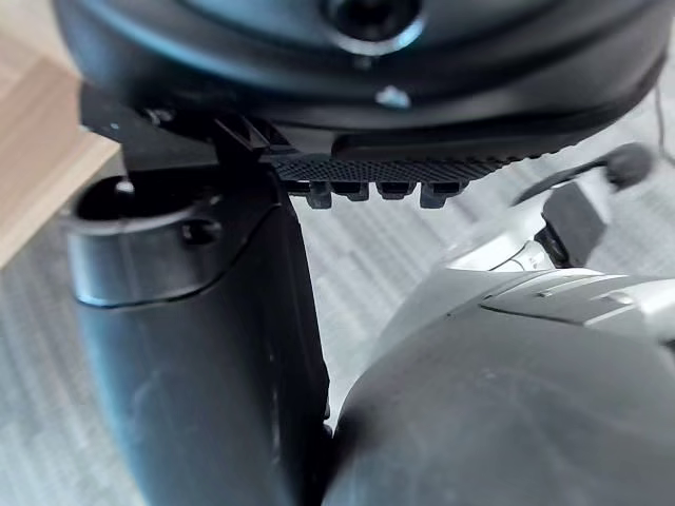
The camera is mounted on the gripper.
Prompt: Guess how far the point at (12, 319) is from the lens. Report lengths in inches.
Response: Somewhere near 34.0 in.

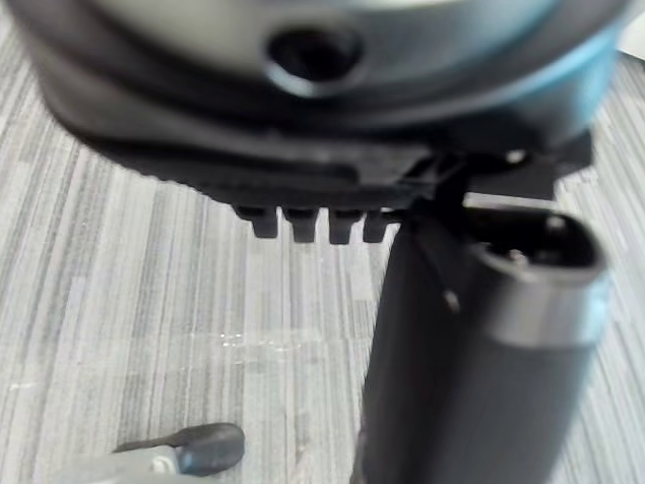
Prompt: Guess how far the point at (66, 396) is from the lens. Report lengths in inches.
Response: Somewhere near 19.7 in.

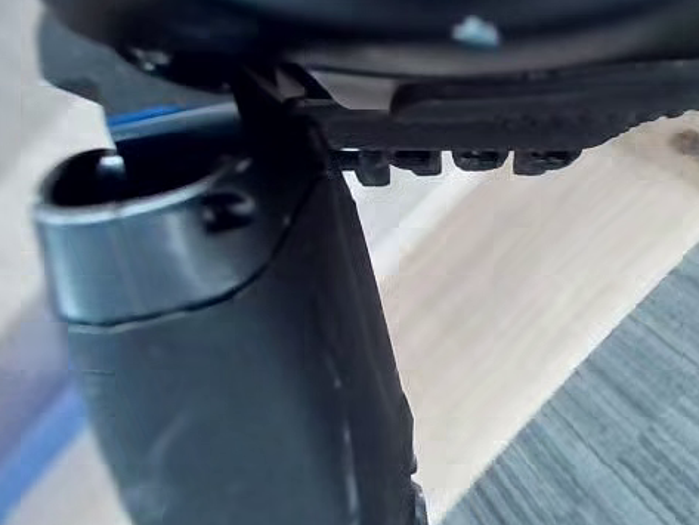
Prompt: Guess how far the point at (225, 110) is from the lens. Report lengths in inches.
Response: Somewhere near 2.3 in.

